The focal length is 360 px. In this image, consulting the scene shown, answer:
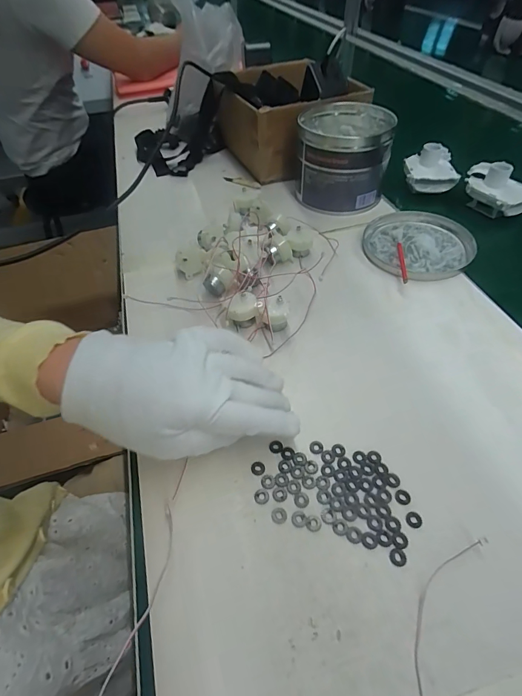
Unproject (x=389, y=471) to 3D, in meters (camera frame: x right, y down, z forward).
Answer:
(0.097, 0.094, 0.273)

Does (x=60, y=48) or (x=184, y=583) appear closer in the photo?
(x=184, y=583)

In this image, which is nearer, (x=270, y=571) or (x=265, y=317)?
(x=270, y=571)

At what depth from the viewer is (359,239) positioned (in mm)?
466

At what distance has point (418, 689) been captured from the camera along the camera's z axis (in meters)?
0.20

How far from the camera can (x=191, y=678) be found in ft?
0.66

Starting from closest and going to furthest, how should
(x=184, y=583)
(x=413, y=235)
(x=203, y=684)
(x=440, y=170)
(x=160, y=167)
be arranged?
(x=203, y=684) → (x=184, y=583) → (x=413, y=235) → (x=440, y=170) → (x=160, y=167)

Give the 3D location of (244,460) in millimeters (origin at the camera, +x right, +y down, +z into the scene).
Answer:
(-12, 87, 280)

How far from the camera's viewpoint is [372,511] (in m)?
0.26

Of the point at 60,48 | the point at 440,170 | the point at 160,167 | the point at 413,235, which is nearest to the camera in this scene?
the point at 413,235

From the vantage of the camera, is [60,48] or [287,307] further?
[60,48]

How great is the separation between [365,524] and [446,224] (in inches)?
15.84

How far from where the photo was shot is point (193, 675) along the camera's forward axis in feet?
0.66

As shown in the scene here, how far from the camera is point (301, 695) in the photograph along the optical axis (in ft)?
0.64

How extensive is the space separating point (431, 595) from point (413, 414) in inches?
5.11

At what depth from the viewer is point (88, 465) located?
487 mm

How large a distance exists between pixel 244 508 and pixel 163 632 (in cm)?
8.4

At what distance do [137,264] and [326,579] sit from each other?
38.9 cm

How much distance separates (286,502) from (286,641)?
0.257 feet

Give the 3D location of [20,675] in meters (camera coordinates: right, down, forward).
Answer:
(-0.137, 0.186, 0.206)

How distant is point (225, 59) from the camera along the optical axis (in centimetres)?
57.7

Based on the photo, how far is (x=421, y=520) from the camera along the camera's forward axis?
251 mm

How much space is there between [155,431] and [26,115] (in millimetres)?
1002
